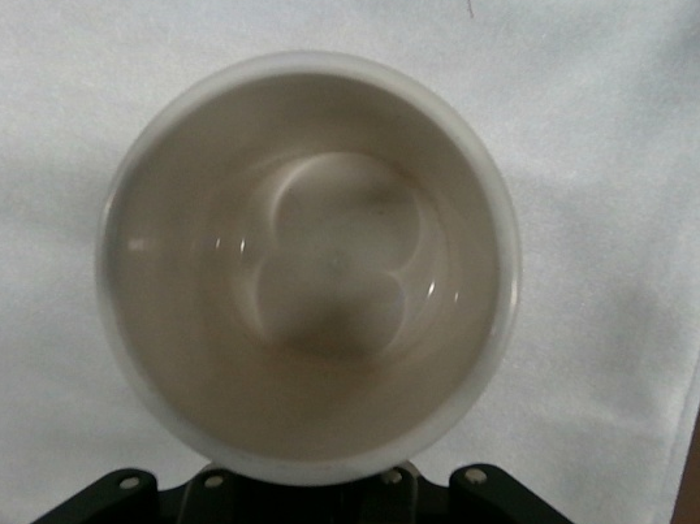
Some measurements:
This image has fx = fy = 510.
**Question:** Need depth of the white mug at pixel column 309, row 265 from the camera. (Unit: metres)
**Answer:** 0.19 m.

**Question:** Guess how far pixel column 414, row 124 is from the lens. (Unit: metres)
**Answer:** 0.18 m.

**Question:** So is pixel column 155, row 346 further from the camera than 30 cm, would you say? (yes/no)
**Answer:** No.

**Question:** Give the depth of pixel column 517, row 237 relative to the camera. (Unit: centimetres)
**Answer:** 19 cm.

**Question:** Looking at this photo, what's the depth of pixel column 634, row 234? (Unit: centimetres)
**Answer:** 19 cm.

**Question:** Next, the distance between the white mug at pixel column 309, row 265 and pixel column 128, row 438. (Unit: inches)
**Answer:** 4 in.

